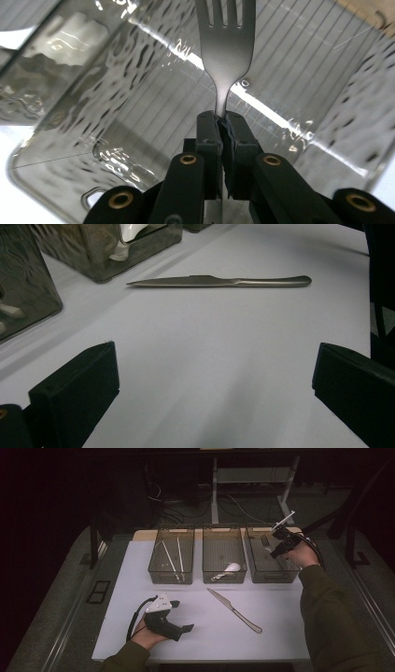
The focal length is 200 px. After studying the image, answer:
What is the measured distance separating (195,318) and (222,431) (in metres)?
0.105

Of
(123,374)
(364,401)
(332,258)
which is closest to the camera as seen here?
(364,401)

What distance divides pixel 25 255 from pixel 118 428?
0.451ft

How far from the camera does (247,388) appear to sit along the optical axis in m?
0.157

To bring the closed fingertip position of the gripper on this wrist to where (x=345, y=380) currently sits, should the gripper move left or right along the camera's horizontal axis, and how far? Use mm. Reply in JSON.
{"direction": "right", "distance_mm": 43}

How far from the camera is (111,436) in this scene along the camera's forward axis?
12.4 centimetres

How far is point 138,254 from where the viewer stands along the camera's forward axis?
9.17 inches

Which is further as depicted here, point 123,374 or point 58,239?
point 58,239

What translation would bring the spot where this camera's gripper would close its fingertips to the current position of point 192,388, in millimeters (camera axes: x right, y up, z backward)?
(-13, -32, -38)

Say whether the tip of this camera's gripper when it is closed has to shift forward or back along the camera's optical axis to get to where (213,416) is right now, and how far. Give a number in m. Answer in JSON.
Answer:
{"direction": "forward", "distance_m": 0.026}

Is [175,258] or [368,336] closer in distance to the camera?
[368,336]

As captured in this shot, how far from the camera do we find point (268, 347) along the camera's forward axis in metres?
0.186

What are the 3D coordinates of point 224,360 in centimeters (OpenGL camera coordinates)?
(2.2, -2.1, -17.1)

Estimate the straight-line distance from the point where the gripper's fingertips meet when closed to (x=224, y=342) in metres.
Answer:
0.071

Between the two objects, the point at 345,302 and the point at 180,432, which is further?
the point at 345,302

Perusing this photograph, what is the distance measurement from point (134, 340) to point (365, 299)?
0.290 meters

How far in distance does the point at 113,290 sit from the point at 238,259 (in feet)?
0.577

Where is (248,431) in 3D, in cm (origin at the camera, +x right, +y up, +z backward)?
(3.4, -6.4, -13.6)

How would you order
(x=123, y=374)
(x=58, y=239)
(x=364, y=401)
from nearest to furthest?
(x=364, y=401) < (x=123, y=374) < (x=58, y=239)

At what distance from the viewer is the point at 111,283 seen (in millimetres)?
215

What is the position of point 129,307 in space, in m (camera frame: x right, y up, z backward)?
(-0.066, 0.028, -0.197)

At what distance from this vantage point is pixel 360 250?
0.364 metres

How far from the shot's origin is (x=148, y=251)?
246 mm

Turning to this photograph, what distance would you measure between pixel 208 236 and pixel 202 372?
0.245 m

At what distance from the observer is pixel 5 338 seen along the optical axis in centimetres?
15.5

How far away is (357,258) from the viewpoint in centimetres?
34.1
